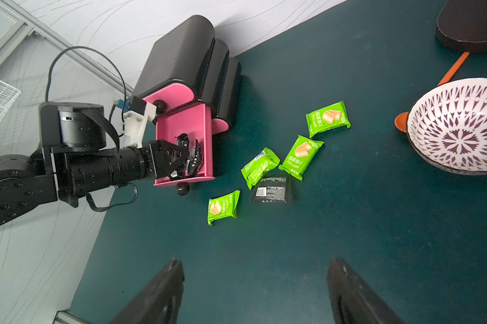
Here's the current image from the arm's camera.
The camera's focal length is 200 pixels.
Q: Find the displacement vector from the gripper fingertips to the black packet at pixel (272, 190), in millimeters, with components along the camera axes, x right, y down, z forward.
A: (40, 4, 275)
